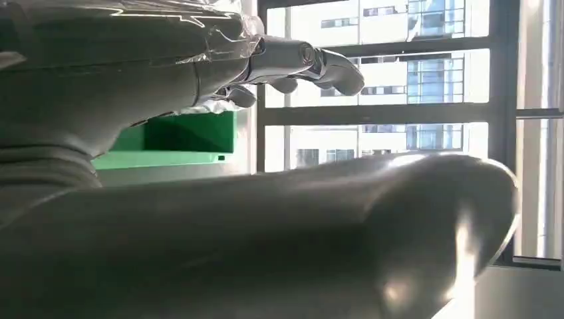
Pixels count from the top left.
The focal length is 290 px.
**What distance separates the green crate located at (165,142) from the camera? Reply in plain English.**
Close to 17.8 inches.

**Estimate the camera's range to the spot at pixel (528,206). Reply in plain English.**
I'd estimate 86.5 inches.

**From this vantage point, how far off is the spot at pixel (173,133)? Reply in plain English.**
Approximately 17.8 inches.

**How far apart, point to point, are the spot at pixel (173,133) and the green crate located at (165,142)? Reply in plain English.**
Roughly 0.8 inches.

